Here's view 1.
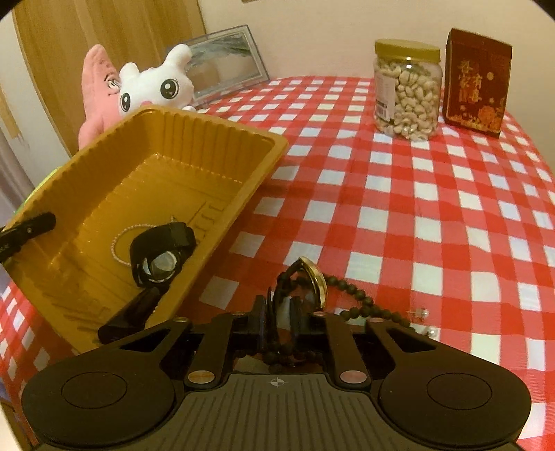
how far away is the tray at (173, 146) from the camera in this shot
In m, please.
0.311 metres from the camera.
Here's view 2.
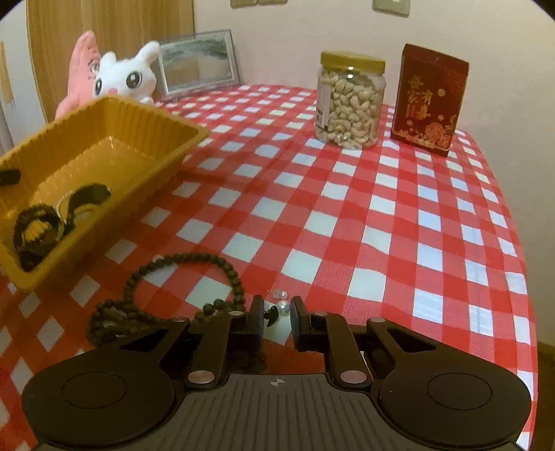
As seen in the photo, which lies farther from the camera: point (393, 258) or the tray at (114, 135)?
That would be the tray at (114, 135).
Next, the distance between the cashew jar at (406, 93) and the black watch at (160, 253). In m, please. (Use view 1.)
Close to 0.343 metres.
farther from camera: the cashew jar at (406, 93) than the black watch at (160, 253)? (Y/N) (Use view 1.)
Y
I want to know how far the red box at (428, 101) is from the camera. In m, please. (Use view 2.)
Approximately 0.313 metres.
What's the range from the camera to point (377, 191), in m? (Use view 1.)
About 0.261 metres from the camera.
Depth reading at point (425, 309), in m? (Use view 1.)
Somewhere near 0.165 metres.
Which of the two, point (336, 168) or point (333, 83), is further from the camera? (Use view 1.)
It would be point (333, 83).
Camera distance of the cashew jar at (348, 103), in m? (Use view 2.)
0.314 metres.
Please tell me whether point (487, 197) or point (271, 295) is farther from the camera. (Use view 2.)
Point (487, 197) is the farther one.
